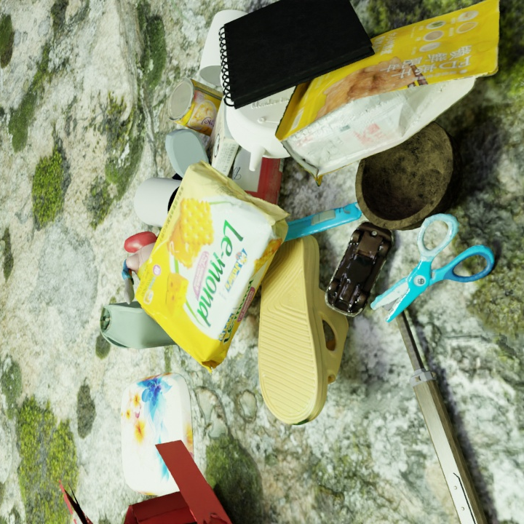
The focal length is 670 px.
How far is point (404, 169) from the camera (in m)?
0.69
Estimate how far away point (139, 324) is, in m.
0.98
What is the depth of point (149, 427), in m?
1.06
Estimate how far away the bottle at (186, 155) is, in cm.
99.4
